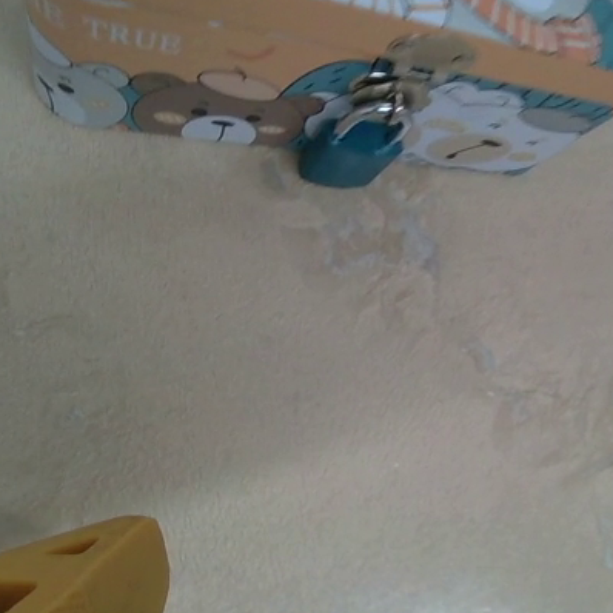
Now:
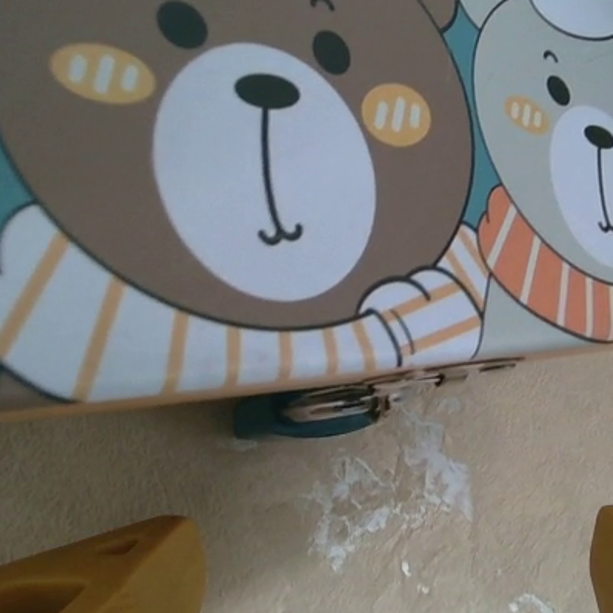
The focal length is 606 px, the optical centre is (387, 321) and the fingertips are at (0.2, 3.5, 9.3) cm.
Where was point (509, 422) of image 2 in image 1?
[470, 224]
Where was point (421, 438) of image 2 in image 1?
[402, 215]
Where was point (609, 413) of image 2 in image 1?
[550, 240]
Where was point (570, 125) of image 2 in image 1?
out of view
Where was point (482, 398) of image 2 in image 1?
[450, 201]
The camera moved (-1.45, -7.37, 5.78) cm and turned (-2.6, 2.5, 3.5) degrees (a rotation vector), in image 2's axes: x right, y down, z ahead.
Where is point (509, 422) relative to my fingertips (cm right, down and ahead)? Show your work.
Same point in image 1: (470, 224)
Lens distortion: small
Without the rotation = (470, 224) rotated by (2.6, -2.5, -3.5) degrees = (437, 192)
Shift in y = 192 - 422 = -230 px
Pixels from centre = 192 - 321 = -129 px
Depth = (focal length · move down - pixels from centre · move ahead) / shift = (606 · (-7.37) - (-129) · 5.78) / (-230) = (-4466.22 - (-745.62)) / (-230) = -3720.6 / (-230) = 16.2 cm
Right of the camera = (x - centre x) · depth / focal length = (509 - 387) · 16.2 / 606 = 3.3 cm
Down from the camera = (y - centre y) · depth / focal length = (422 - 321) · 16.2 / 606 = 2.7 cm
Offset = (right, down, depth) - fingertips = (3.3, 2.7, 16.2) - (0.2, 3.5, 9.3) = (3.1, -0.8, 6.9) cm
Is that point where the fingertips would close? no
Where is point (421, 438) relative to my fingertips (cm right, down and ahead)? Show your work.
Same point in image 1: (402, 215)
Lens distortion: small
Without the rotation = (402, 215) rotated by (2.6, -2.5, -3.5) degrees = (368, 186)
Shift in y = 186 - 438 = -252 px
Pixels from centre = 186 - 321 = -135 px
Depth = (focal length · move down - pixels from centre · move ahead) / shift = (606 · (-7.37) - (-135) · 5.78) / (-252) = (-4466.22 - (-780.3)) / (-252) = -3685.92 / (-252) = 14.6 cm
Right of the camera = (x - centre x) · depth / focal length = (421 - 387) · 14.6 / 606 = 0.8 cm
Down from the camera = (y - centre y) · depth / focal length = (438 - 321) · 14.6 / 606 = 2.8 cm
Offset = (right, down, depth) - fingertips = (0.8, 2.8, 14.6) - (0.2, 3.5, 9.3) = (0.6, -0.7, 5.3) cm
Is that point where the fingertips would close? no
